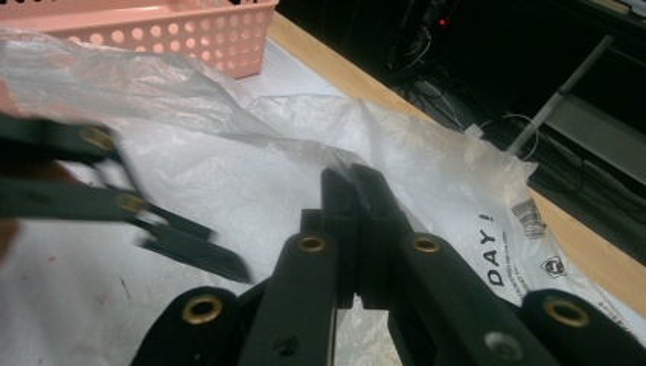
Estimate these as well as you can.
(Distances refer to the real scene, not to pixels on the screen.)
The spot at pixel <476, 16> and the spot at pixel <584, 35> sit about twenty-one inches from each other.
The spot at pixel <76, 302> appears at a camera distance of eight inches.
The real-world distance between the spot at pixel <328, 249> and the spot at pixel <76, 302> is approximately eight inches.
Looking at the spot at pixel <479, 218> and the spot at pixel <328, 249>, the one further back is the spot at pixel <479, 218>.
